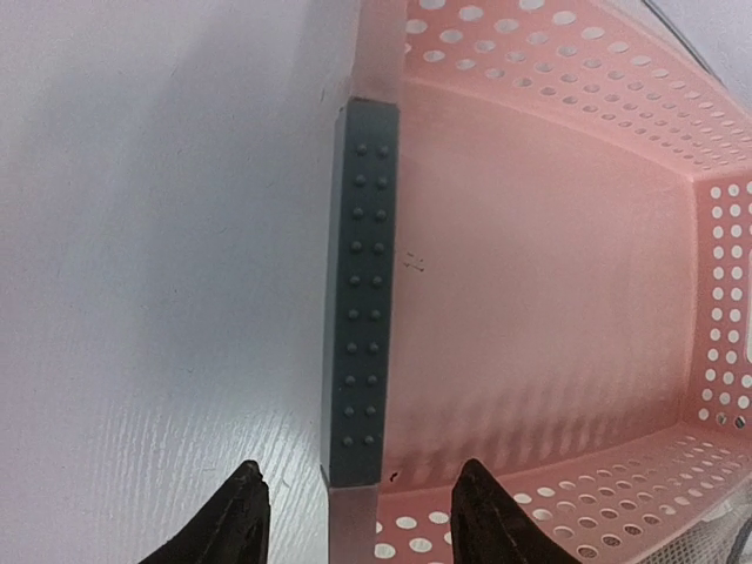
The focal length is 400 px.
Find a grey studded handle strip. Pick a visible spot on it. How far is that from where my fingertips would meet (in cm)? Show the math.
Where the fingertips would meet: pixel (362, 482), depth ≈ 9.3 cm
Grey studded handle strip: pixel (362, 295), depth ≈ 7.4 cm
Ahead = object depth − fingertip depth = 7.4 − 9.3 = -1.9 cm
Right of the fingertips ≈ 0.0 cm
Down from the fingertips ≈ -4.9 cm
Straight-line distance = √(ahead² + right² + down²) = √((-1.9)² + 0.0² + (-4.9)²) = 5.3 cm
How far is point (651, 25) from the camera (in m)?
0.23
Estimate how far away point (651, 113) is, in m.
0.16
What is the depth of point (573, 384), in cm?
19.6
